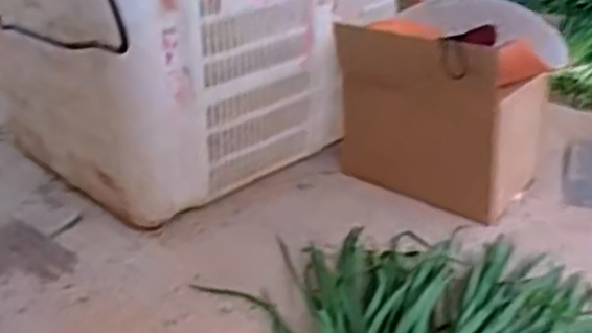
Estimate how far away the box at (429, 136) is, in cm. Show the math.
Edge pixels: (342, 99), (547, 99)
Physical size ≈ 25.9 cm
Apparent size = 547 − 342 = 205 px
Focal length ≈ 720 px
Distance = focal length × physical size / apparent size = 720 × 25.9 / 205 = 91.0 cm
